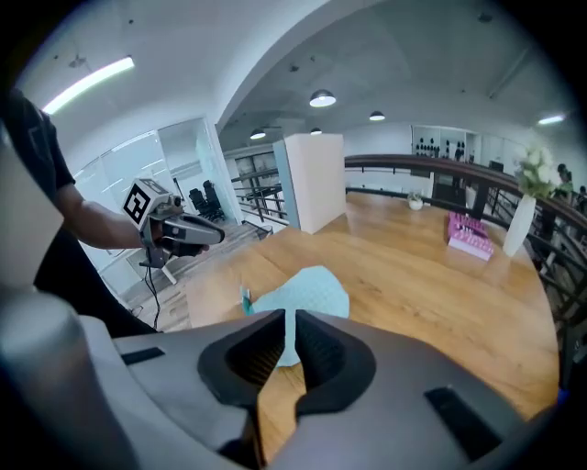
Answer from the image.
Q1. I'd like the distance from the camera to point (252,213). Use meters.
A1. ~2.909 meters

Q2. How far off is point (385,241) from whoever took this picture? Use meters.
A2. ~0.380 meters

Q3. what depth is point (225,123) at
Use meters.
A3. ~1.955 meters

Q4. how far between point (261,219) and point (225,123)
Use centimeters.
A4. ~198.7 centimeters

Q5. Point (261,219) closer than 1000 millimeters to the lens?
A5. Nope

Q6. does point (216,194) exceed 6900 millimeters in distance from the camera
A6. Nope

